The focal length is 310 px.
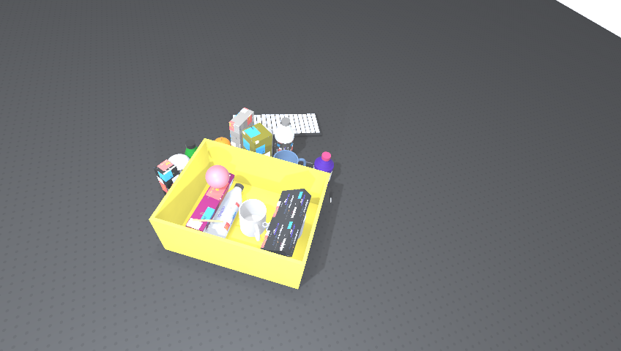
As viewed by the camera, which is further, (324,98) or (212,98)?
(324,98)

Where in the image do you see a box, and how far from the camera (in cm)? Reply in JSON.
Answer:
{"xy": [286, 222], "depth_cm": 82.2}

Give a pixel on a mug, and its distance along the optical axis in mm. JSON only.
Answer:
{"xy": [252, 213], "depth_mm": 992}

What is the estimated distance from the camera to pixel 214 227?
0.892m

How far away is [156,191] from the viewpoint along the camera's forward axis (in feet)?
3.320

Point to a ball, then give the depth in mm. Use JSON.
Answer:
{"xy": [217, 176], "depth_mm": 863}

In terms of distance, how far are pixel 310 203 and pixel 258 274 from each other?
0.979 ft

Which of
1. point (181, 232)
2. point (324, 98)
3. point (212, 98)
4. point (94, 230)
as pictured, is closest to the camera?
point (181, 232)

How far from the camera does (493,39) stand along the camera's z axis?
2033 millimetres

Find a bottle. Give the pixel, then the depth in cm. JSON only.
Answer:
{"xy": [227, 212], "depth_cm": 92.9}

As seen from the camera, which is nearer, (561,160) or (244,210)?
(244,210)

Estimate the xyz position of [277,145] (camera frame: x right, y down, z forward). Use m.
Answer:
(-0.113, -0.103, 1.083)

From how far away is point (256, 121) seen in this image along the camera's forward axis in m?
1.253

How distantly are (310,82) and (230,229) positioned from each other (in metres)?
0.838

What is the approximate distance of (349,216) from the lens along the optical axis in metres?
1.050

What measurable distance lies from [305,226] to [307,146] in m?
0.356

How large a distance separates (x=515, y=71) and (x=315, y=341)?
1864 millimetres

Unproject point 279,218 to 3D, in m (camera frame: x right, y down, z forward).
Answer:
(-0.085, 0.117, 0.849)

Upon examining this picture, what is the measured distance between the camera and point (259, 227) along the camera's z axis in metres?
0.921

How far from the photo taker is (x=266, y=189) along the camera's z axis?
1.062m

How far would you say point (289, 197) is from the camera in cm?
87.7
